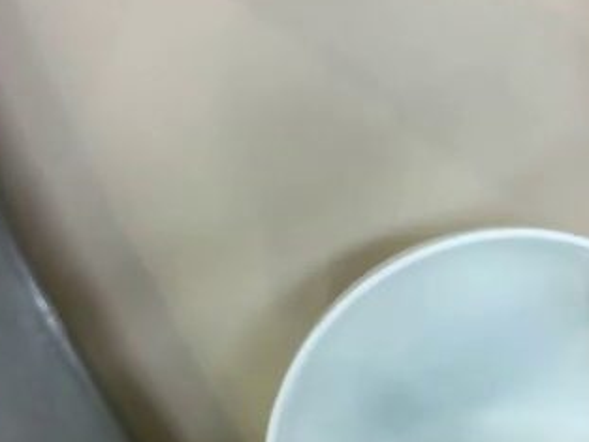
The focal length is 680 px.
<question>Locate a bowl with one point. Don't guess: give 'N/A' if it isn't shown.</question>
<answer>column 492, row 439</answer>
<question>I'd like the distance from the camera to point column 29, row 341. I need it in centimetres. Round it. Say it as you would aloud.</question>
<answer>Nineteen centimetres</answer>
<question>Camera distance of point column 239, row 196? I need it in centimetres. Round it. Say it as you would aloud.</question>
<answer>Nineteen centimetres</answer>
